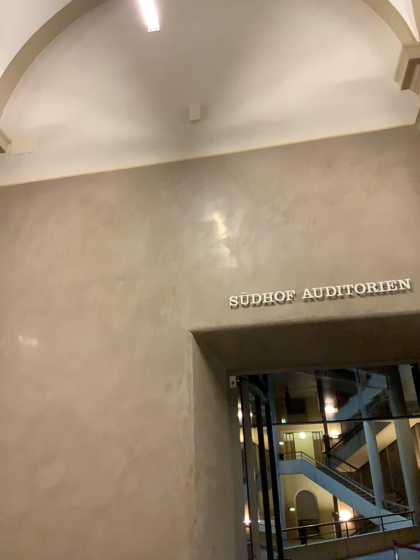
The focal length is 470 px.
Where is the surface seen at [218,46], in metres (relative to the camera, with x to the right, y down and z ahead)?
(0.09, -2.11, 4.31)

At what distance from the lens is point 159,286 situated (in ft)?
11.3

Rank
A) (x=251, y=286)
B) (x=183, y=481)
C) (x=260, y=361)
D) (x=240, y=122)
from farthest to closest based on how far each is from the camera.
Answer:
(x=240, y=122), (x=260, y=361), (x=251, y=286), (x=183, y=481)

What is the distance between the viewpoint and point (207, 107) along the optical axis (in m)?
4.05

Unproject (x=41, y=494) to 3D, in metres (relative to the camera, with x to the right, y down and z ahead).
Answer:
(-1.09, 1.43, 3.03)

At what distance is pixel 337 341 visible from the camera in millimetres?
3338

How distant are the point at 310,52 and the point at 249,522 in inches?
152

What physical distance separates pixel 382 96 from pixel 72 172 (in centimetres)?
265

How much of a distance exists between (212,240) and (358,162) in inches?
50.1

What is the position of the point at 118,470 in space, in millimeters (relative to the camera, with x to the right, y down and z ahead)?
(-584, 1260, 2994)

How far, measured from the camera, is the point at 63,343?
11.2 feet

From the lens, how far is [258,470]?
11.9ft

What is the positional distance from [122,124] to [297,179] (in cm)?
167

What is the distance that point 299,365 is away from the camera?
11.8 feet

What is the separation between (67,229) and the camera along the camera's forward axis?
12.5 ft

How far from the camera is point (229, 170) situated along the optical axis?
3.75m

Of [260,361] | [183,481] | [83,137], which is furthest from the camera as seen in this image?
[83,137]

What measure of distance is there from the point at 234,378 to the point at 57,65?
11.5 feet

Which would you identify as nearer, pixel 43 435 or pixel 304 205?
pixel 43 435

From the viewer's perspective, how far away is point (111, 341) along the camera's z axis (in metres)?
3.36

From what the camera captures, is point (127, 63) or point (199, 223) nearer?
point (199, 223)

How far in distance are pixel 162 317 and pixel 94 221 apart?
1047mm
